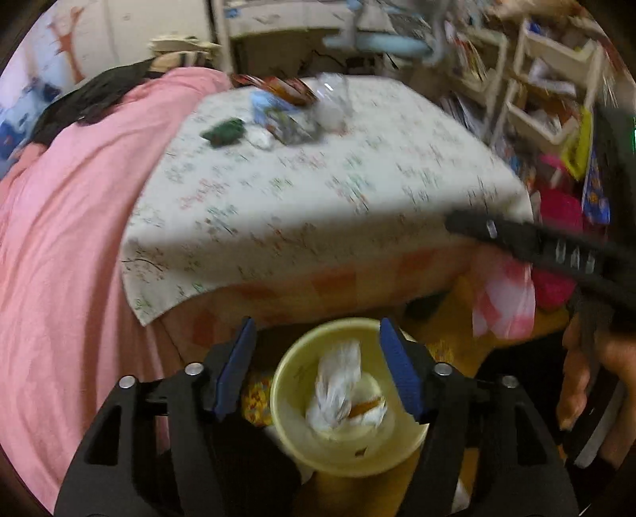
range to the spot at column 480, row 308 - 36.8 centimeters
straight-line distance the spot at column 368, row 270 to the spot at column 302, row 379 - 25.0 centimeters
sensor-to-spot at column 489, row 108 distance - 64.6 centimeters
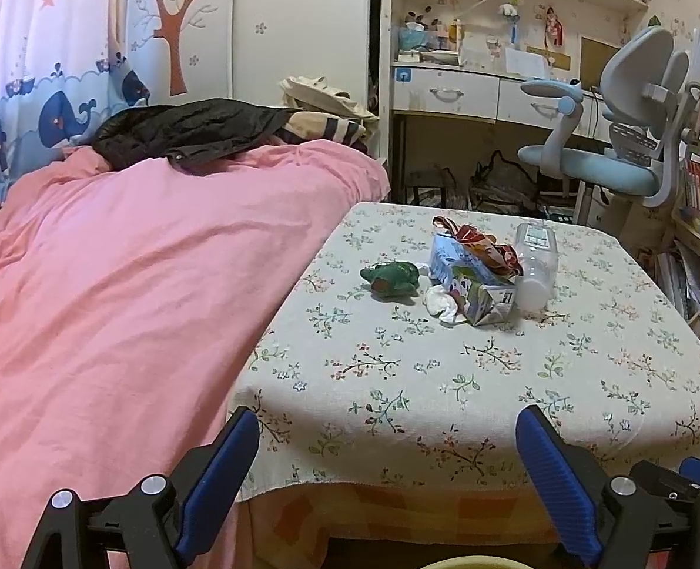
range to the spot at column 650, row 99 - 56.5 centimeters
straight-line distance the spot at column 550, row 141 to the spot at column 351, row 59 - 83.6 centimeters
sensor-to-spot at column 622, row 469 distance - 21.3 centimeters
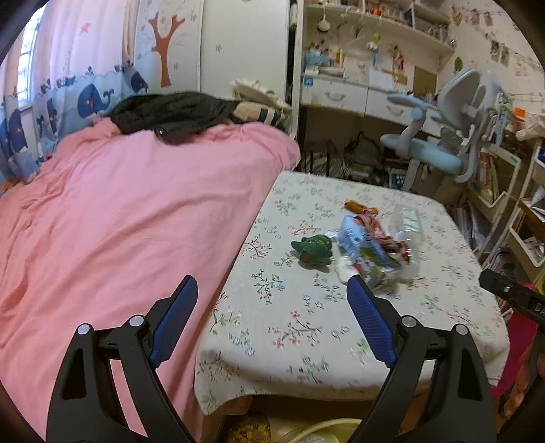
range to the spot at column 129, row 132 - 81.3 centimeters
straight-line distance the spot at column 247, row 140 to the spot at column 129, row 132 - 66.7 centimeters
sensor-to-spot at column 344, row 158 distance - 155.4 centimeters
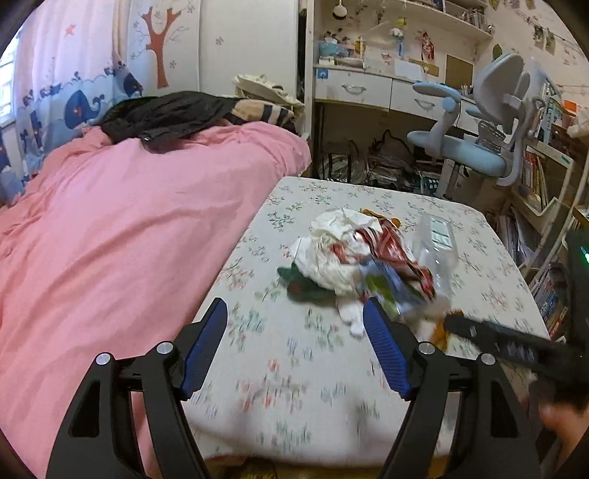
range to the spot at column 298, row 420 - 14.3 centimeters
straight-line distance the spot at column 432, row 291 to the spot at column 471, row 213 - 40.7 centimeters
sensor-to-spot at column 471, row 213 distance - 43.2 centimeters
